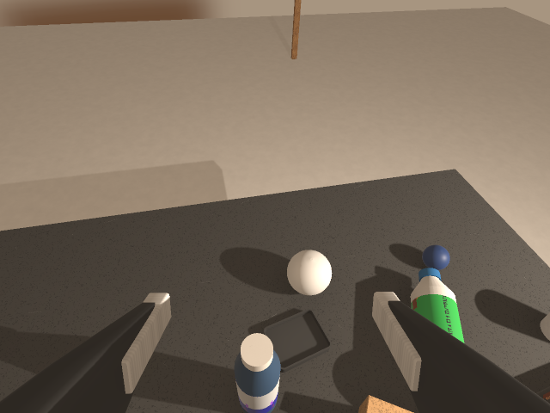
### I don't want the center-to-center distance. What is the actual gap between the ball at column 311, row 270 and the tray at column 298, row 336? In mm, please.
about 19 mm

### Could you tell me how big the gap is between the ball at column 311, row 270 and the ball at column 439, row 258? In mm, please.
about 161 mm

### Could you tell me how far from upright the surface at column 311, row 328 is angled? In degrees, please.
about 90°

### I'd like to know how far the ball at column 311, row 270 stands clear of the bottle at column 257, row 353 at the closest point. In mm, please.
about 116 mm

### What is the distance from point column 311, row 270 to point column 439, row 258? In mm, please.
about 213 mm

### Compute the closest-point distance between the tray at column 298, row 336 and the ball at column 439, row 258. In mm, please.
about 205 mm

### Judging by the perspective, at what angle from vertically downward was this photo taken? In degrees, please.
about 45°

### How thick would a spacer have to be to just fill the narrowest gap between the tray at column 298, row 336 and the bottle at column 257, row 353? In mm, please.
about 16 mm

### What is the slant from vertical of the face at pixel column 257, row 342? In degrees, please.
about 90°

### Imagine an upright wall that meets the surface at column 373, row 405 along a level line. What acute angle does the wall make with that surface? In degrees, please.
about 90°

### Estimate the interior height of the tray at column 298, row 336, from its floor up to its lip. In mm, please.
about 10 mm

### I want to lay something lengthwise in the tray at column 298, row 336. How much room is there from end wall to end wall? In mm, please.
about 73 mm

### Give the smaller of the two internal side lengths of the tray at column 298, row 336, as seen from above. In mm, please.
about 57 mm

